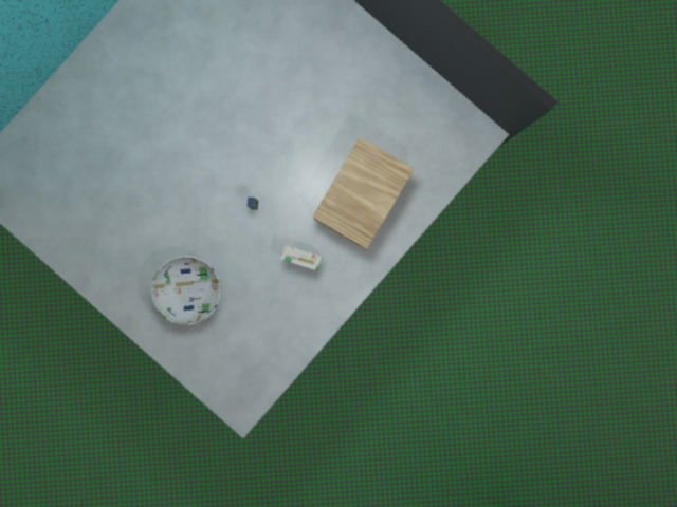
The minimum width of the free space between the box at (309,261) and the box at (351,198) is 2.6 inches.
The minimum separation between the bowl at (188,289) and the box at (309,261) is 5.8 inches.
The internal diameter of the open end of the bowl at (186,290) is 6.0 inches.
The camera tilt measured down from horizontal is 89 deg.
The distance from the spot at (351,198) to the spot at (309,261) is 6.7 inches.
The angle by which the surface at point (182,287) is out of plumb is 90 deg.
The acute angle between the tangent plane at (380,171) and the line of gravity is 90 deg.
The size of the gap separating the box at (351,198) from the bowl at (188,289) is 10.0 inches.
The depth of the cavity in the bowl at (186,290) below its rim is 1.9 inches.
